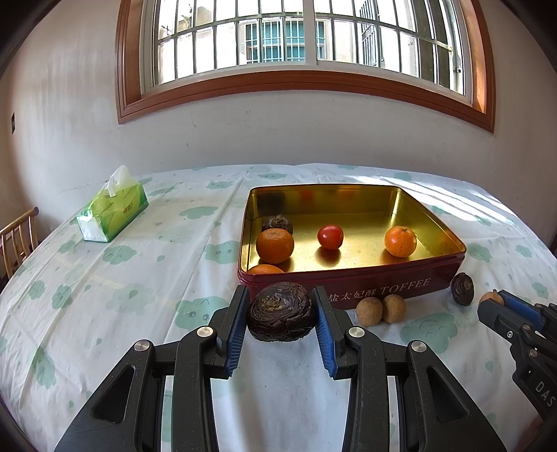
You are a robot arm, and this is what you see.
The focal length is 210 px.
1. If the green tissue pack is towed to the right on screen, is it being pulled toward the dark wrinkled fruit @ x=283, y=313?
yes
2. Of the green tissue pack and the dark wrinkled fruit @ x=283, y=313, is the dark wrinkled fruit @ x=283, y=313 the one that isn't nearer the camera?
no
3. Which half of the photo would you search to find the green tissue pack, right or left?
left
